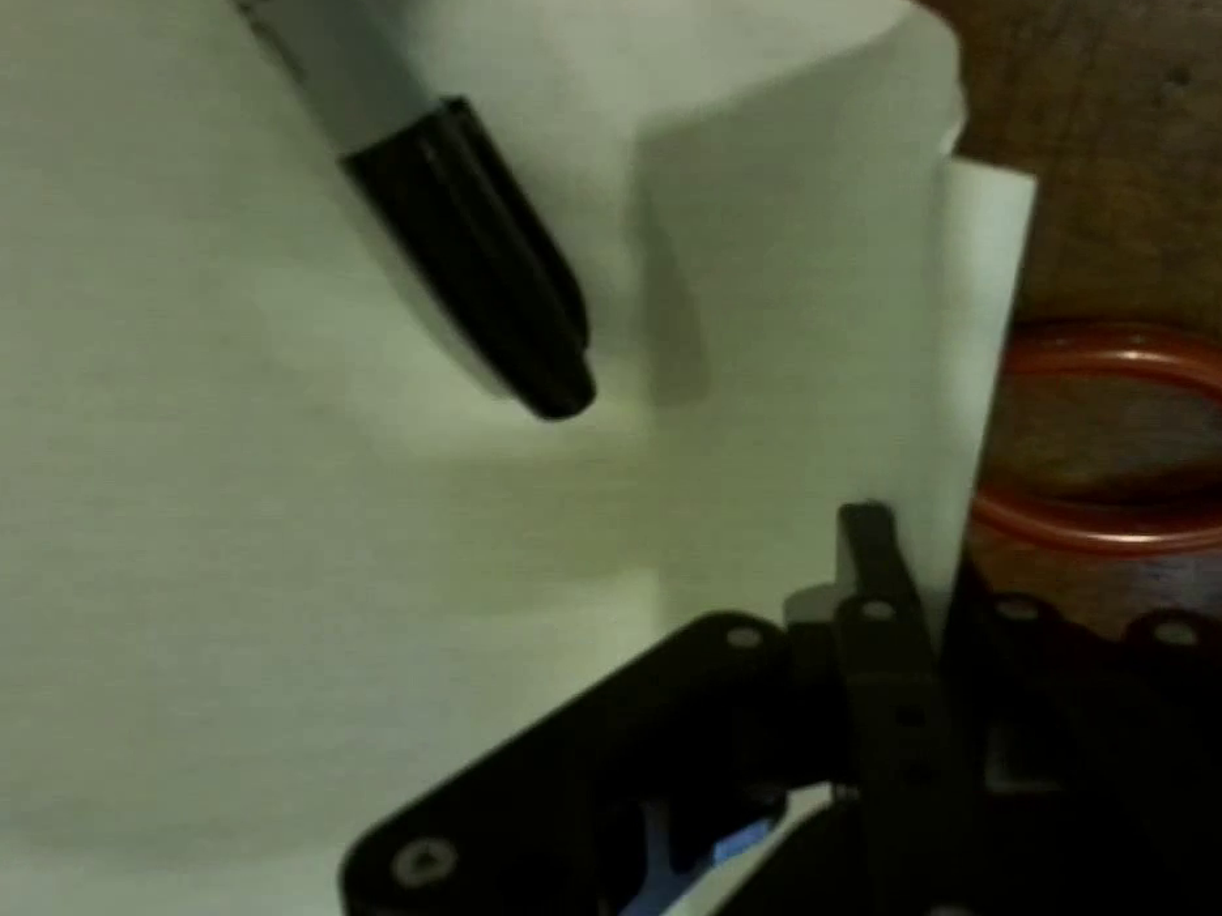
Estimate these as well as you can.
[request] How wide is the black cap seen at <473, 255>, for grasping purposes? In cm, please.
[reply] 2.0 cm
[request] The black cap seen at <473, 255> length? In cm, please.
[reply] 5.0 cm
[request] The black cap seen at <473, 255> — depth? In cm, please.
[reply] 13.2 cm
